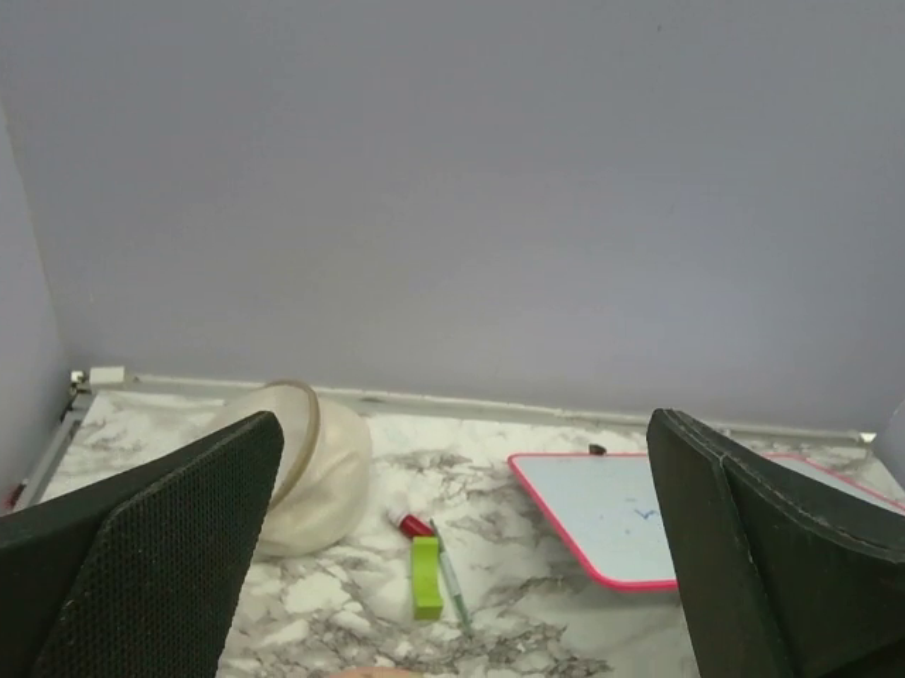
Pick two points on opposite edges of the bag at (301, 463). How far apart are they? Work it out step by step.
Physical span ~ 17.7 cm
Endpoints: (268, 384), (334, 543)
Apparent span = sqrt((334 - 268)**2 + (543 - 384)**2) = 172 px
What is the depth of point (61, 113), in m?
0.544
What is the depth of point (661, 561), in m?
0.510
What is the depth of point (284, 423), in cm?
59.7
